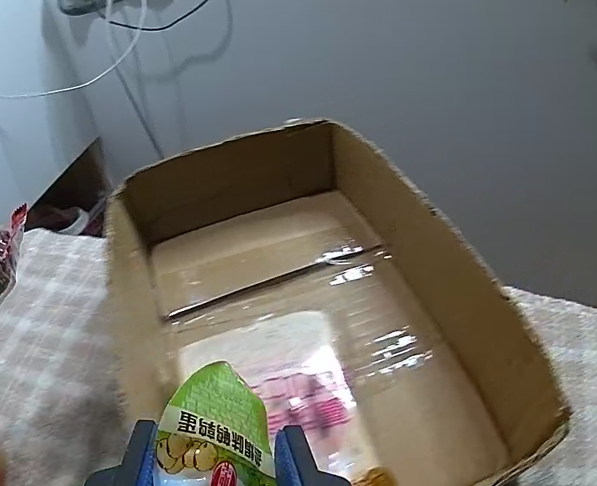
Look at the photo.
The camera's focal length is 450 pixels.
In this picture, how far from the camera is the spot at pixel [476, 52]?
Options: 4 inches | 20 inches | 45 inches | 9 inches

20 inches

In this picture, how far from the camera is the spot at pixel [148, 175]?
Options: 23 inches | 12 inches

12 inches

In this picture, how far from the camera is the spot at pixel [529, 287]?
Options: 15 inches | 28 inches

28 inches

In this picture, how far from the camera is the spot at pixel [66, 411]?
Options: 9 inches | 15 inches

9 inches

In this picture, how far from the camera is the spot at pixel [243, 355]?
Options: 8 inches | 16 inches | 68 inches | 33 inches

8 inches

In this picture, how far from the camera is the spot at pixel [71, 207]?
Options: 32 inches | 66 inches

32 inches

